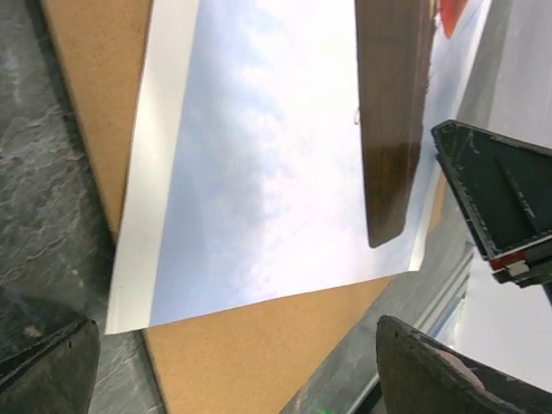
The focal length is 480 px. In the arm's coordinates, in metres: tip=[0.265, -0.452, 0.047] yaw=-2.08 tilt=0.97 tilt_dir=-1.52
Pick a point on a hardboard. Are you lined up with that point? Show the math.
Hardboard: at (234, 357)
Where the gripper would land, going straight down: (163, 299)
Offset right in the picture ≈ 0.040 m
Offset up in the picture ≈ -0.047 m
Picture right, in the arm's axes = (cos(yaw), sin(yaw)) = (cos(-2.08), sin(-2.08)) = (-0.487, -0.873)
Picture up, in the arm's axes = (-sin(yaw), cos(yaw)) = (0.873, -0.487)
Move = offset right * picture right + offset up * picture up = 0.040 * (-0.487, -0.873) + (-0.047) * (0.873, -0.487) = (-0.061, -0.012) m
Goal = tip + move = (0.265, -0.452) + (-0.061, -0.012) = (0.204, -0.464) m
Length of the move = sqrt((-0.061)^2 + (-0.012)^2) = 0.062 m
Lined up (within 0.02 m)? 0.062 >= 0.02, so no
